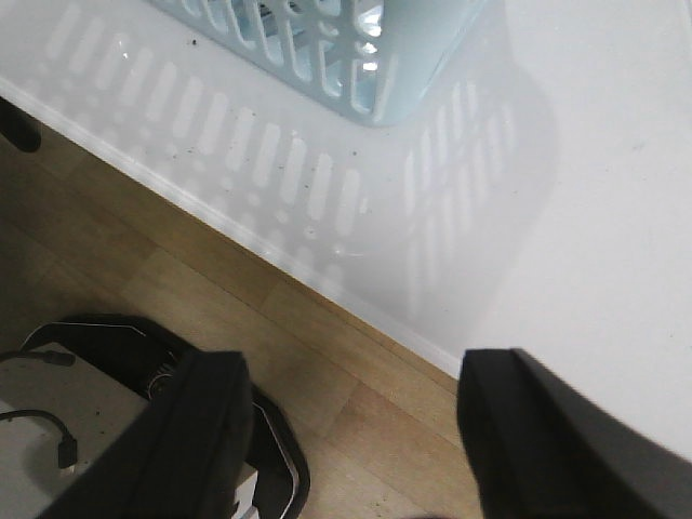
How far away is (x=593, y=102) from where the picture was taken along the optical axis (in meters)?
0.347

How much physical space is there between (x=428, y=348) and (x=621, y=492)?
0.779ft

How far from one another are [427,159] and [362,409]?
31.71 inches

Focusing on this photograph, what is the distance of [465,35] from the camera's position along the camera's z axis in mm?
355

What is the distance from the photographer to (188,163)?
1.062ft

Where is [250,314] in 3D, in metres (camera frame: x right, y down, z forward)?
(-0.189, 0.138, 1.092)

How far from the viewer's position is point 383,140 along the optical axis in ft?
1.094

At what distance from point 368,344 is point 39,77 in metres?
0.841

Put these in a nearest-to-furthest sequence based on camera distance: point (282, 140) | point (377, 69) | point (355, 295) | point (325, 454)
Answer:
point (377, 69) → point (355, 295) → point (282, 140) → point (325, 454)

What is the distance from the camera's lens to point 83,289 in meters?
1.112

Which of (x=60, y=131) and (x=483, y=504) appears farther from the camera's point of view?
(x=60, y=131)

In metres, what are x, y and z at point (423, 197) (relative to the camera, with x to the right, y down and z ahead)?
(0.049, -0.030, 0.326)

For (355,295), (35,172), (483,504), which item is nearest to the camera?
(483,504)

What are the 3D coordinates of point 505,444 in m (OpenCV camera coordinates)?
(0.026, 0.031, 0.085)

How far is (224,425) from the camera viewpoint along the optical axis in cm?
9.1

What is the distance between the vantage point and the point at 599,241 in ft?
1.062

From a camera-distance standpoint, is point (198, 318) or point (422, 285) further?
point (198, 318)

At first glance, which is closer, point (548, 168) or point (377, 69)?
point (377, 69)

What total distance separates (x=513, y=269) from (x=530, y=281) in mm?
12

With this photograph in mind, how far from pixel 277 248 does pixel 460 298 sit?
0.365 feet

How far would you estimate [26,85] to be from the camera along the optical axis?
332 mm

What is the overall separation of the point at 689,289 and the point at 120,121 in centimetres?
35.6

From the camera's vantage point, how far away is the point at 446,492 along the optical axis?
101.2 cm
